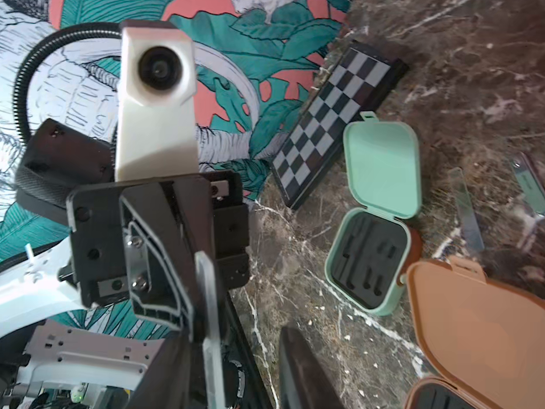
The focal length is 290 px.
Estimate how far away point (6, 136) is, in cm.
59.4
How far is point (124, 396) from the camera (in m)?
1.094
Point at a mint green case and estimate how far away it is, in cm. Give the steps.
Location: (380, 143)
Opposite edges: (362, 310), (388, 122)
Size in the image = √((388 − 362)² + (310 − 122)²) = 190 px
True size ≈ 21.1 cm
Depth = focal length × true size / size in the image = 290 × 21.1 / 190 = 32.2 cm
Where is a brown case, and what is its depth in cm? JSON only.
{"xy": [502, 347], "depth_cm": 20.7}
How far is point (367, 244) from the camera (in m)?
0.383
